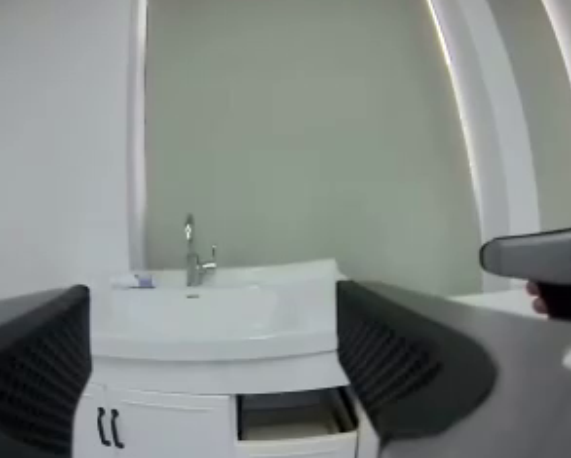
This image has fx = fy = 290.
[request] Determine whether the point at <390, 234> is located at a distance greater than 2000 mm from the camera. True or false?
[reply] False.
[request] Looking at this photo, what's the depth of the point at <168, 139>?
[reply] The point at <168, 139> lies at roughly 1138 mm from the camera.
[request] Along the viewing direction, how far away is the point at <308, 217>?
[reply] The point at <308, 217> appears at a camera distance of 1242 mm.
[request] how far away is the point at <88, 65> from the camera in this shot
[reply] The point at <88, 65> lies at roughly 913 mm from the camera.
